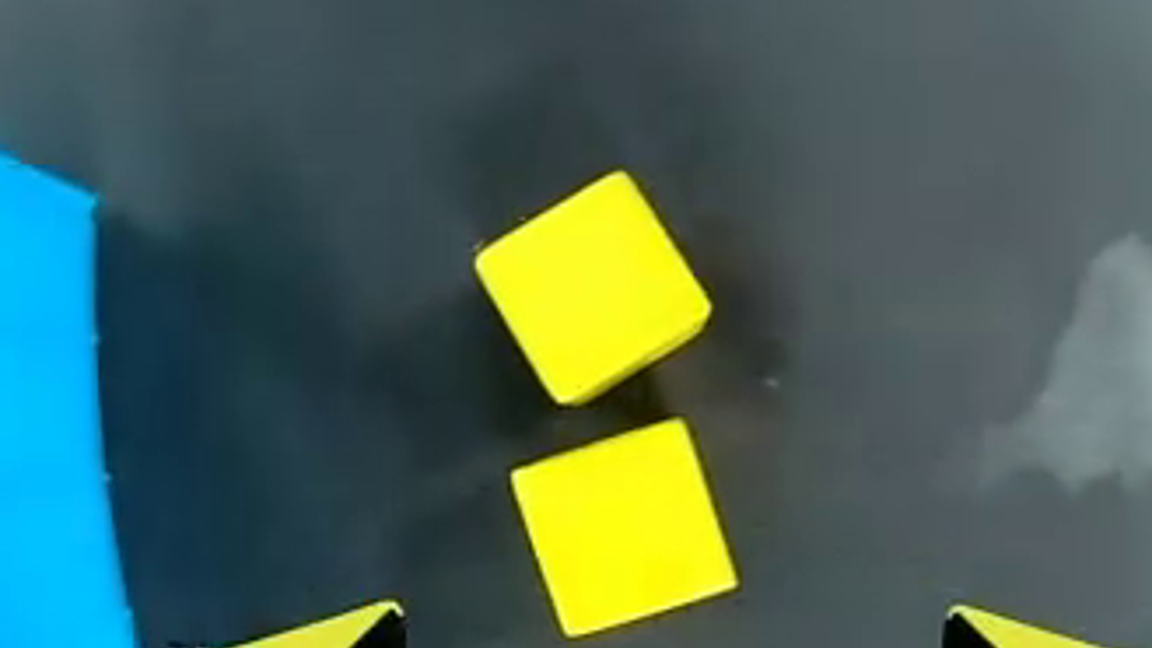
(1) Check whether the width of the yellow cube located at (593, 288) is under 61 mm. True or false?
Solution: True
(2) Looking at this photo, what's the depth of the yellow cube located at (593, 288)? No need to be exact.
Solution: 0.12 m
